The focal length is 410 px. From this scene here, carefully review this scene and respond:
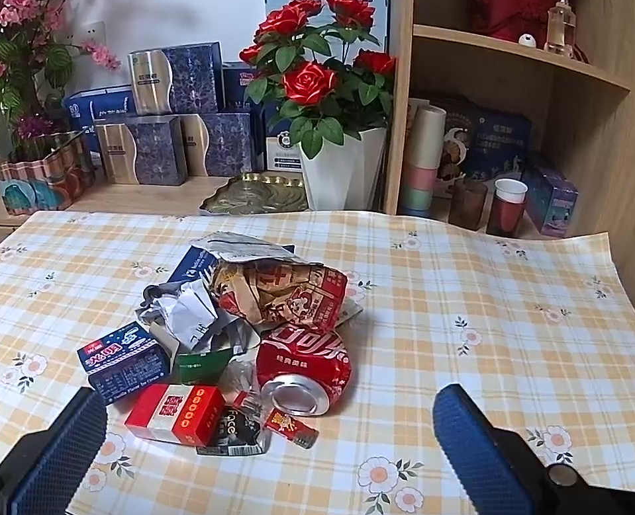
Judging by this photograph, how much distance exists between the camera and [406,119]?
2.193ft

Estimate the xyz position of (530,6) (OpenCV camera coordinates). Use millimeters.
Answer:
(435, -497, 616)

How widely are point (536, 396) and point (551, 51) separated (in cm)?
59.3

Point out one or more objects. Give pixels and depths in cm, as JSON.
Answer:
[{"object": "red rose pot", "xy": [330, 73], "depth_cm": 56.8}, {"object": "crushed red cola can", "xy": [304, 374], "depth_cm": 40.1}, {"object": "snack bag", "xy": [277, 288], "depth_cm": 39.6}, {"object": "red cigarette pack", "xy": [175, 414], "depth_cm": 34.2}, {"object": "yellow plaid cloth", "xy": [469, 317], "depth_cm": 52.9}, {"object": "blue milk carton", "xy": [122, 360], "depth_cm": 36.3}]

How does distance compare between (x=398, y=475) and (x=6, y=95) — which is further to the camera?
(x=6, y=95)

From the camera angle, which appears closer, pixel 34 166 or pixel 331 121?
pixel 331 121

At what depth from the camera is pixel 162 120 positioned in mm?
840

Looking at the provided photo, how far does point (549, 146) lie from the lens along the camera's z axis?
85.9 cm

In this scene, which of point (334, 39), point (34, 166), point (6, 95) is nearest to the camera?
point (334, 39)

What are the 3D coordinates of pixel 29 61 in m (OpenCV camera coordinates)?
(-0.775, -0.565, 0.827)

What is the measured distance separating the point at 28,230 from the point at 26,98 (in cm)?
51.4

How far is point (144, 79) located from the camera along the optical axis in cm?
80.9

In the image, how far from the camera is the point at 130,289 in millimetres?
549

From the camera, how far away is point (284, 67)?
0.56 metres

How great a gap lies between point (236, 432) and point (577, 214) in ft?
2.55

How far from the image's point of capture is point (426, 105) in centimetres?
67.4

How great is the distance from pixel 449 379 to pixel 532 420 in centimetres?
11.4

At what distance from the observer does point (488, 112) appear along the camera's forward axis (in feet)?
2.76
